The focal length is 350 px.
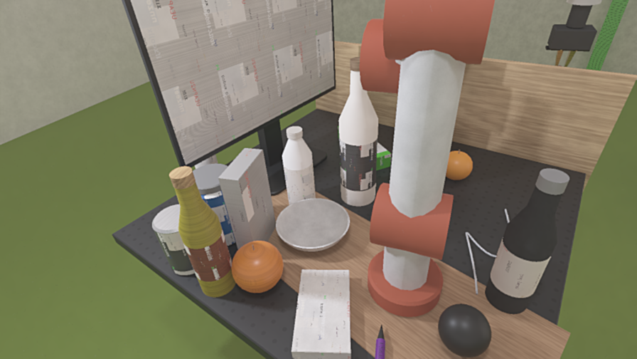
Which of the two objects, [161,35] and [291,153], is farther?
[291,153]

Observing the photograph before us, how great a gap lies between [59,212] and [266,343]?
74.99 inches

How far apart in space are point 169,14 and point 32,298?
1471mm

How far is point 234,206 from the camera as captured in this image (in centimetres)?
56.7

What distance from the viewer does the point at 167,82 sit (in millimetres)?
584

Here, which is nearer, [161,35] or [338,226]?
[161,35]

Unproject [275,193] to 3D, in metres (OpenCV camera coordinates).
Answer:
(-0.098, 0.032, 0.787)

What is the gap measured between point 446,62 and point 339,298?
0.367 m

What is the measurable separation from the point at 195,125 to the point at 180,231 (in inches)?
9.25

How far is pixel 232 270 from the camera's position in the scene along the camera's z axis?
1.823ft

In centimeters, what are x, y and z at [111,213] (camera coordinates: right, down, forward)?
(-110.3, 18.0, 183.6)

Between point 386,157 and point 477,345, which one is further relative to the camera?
point 386,157

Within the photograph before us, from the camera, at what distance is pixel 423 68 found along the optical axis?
35.6 cm

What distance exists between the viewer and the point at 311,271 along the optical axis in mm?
580

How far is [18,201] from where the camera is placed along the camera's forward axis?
1.982m

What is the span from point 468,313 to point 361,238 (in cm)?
24.9

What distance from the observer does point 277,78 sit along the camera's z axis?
2.572ft

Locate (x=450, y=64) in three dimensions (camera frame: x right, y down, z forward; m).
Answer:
(0.134, -0.116, 0.350)

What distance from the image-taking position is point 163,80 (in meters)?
0.578

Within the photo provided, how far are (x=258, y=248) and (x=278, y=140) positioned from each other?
0.379 metres

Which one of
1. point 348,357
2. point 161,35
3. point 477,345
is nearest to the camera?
point 477,345

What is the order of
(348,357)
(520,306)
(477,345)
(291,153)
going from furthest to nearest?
(291,153), (520,306), (348,357), (477,345)

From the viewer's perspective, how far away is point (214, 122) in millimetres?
685
